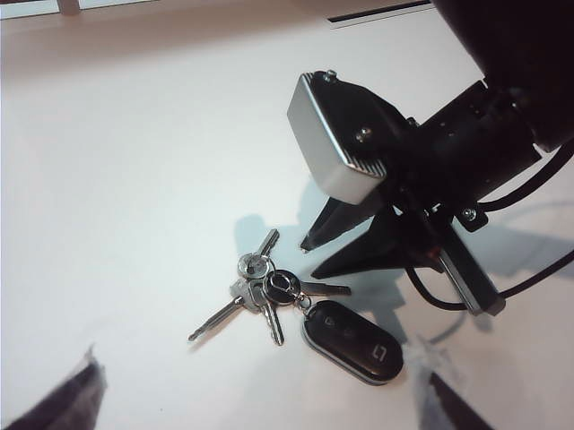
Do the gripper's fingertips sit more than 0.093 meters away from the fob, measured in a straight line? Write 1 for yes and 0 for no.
1

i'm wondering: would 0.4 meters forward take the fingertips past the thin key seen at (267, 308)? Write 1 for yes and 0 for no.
1

